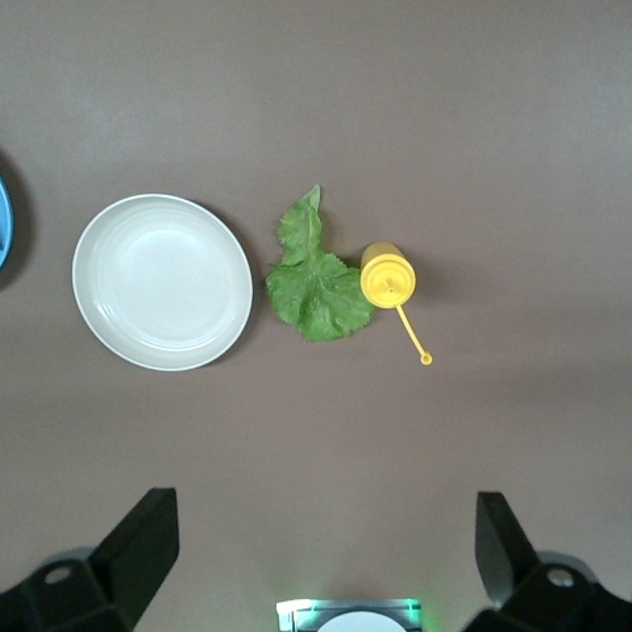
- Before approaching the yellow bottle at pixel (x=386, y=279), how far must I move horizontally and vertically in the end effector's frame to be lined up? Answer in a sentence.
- The alignment correction needed for the yellow bottle at pixel (x=386, y=279) in gripper coordinates is 3.1 cm to the right and 6.1 cm up.
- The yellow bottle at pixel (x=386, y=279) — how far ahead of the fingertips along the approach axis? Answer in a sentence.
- The axial distance from the jaws to the yellow bottle at pixel (x=386, y=279) is 27.8 cm.
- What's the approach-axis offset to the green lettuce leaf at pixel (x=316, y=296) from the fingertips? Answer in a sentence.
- The approach-axis offset between the TCP and the green lettuce leaf at pixel (x=316, y=296) is 41.5 cm.
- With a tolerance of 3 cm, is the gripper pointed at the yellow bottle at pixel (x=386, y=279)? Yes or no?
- no
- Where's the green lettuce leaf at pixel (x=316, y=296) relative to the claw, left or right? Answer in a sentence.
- Compared with the jaws, the green lettuce leaf at pixel (x=316, y=296) is off to the left.
